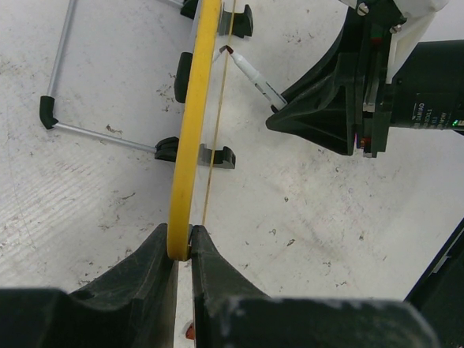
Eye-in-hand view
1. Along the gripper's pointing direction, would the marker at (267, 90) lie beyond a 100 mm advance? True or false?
true
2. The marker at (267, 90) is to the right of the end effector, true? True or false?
true
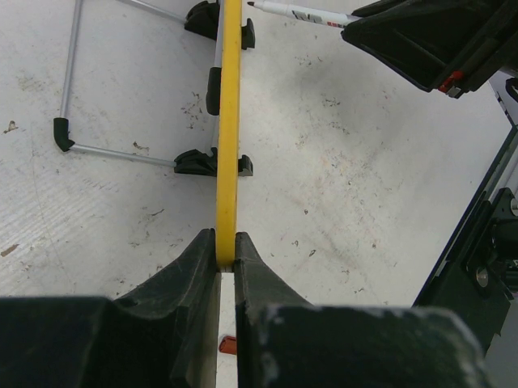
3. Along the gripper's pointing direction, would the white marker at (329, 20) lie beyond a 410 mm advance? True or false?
false
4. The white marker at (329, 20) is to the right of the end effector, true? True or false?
true
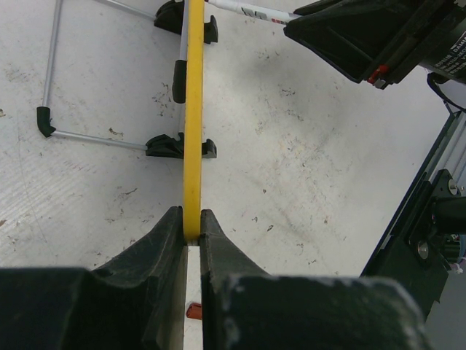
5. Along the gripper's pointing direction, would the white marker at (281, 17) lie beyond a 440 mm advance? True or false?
false
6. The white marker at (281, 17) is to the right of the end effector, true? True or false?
true
